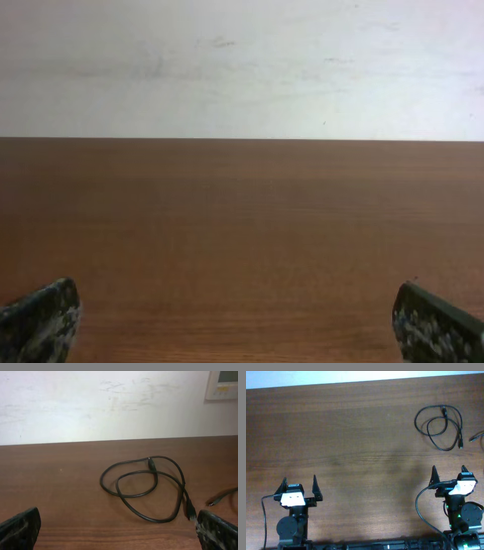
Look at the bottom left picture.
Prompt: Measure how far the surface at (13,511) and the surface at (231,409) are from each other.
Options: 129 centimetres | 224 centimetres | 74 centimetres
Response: 74 centimetres

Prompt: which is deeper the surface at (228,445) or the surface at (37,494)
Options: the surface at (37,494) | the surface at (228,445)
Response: the surface at (228,445)

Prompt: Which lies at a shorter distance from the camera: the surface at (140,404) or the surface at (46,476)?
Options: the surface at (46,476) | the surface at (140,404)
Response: the surface at (46,476)

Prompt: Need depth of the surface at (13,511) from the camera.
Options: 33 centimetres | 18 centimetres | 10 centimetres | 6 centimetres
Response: 33 centimetres

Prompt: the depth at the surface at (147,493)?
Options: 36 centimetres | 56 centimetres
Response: 36 centimetres

